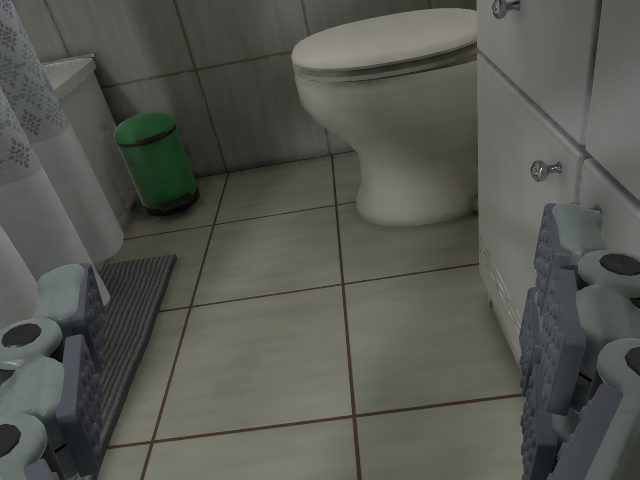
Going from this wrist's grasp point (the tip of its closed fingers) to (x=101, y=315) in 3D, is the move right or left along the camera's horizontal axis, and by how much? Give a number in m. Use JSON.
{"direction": "left", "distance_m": 0.058}

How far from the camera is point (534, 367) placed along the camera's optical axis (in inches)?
4.72

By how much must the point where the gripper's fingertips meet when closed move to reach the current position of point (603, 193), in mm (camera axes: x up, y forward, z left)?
(49, 271, -227)

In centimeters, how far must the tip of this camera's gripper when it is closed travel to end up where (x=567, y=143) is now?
40.9

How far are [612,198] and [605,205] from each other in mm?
14

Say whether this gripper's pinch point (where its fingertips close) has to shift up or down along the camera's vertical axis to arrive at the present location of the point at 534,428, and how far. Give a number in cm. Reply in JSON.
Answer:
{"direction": "down", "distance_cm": 2.7}

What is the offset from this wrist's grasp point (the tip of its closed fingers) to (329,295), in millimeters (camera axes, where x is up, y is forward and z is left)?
(-103, 933, -21)

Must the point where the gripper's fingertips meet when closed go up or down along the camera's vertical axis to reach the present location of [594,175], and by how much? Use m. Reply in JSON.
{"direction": "up", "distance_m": 0.064}

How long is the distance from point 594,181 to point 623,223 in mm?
51

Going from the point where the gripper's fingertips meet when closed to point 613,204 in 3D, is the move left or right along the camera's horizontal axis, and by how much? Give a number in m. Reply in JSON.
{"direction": "right", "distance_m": 0.228}

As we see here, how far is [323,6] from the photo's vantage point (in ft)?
4.581

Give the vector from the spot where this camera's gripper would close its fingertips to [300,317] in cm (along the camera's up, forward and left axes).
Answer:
(-14.2, 89.3, 3.7)

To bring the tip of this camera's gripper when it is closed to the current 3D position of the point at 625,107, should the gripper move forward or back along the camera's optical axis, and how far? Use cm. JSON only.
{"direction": "forward", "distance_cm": 21.8}

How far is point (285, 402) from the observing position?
0.872 m

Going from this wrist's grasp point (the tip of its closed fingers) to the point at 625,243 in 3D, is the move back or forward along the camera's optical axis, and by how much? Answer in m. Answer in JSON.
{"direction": "forward", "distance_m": 0.248}

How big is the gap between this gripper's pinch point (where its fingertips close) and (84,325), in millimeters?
59

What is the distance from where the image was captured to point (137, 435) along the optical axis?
2.852 feet

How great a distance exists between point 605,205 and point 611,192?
0.053 feet

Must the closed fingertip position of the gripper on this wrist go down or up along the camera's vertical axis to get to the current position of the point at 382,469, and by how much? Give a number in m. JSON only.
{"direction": "down", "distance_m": 0.314}

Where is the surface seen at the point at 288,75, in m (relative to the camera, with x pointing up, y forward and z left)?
(0.471, 1.497, 0.090)
